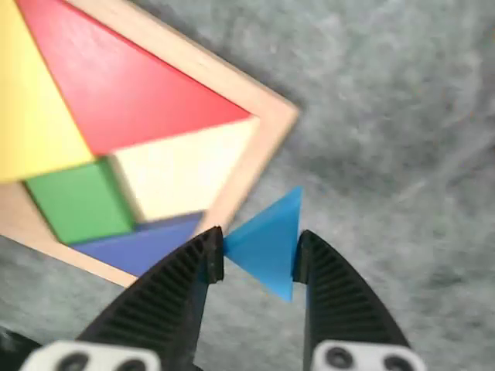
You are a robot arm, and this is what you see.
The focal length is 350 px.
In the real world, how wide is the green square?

~3.8 cm

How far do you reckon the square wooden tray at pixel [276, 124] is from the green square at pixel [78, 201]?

~9.2 cm

